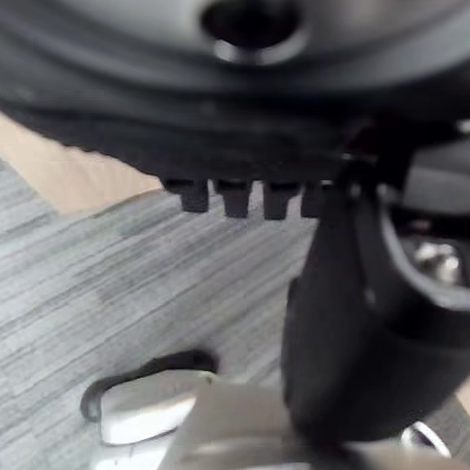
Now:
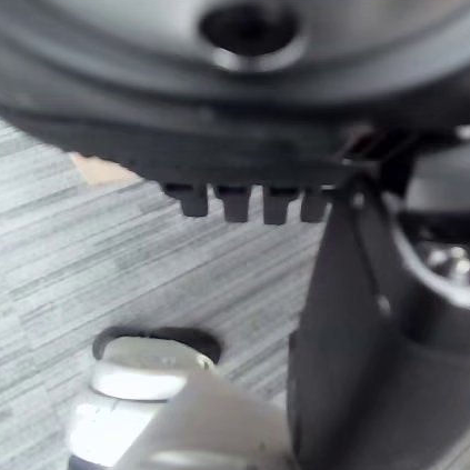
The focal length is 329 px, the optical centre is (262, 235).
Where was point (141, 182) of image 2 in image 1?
[120, 203]
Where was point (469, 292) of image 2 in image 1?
moved
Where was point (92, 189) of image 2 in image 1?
[65, 216]
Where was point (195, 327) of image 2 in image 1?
[188, 352]
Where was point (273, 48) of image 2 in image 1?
moved
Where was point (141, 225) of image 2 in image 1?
[122, 250]
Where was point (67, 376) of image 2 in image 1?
[55, 420]
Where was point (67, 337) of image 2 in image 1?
[51, 378]
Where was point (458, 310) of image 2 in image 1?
moved
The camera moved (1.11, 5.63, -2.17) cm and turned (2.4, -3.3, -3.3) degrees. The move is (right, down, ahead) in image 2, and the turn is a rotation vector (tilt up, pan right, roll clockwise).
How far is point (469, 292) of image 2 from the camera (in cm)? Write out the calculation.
Same point in image 1: it moved, so can't triangulate
Depth by eye ~ 4.5 cm
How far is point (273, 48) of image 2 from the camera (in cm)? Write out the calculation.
Same point in image 1: it moved, so can't triangulate
Depth by eye ~ 4.5 cm
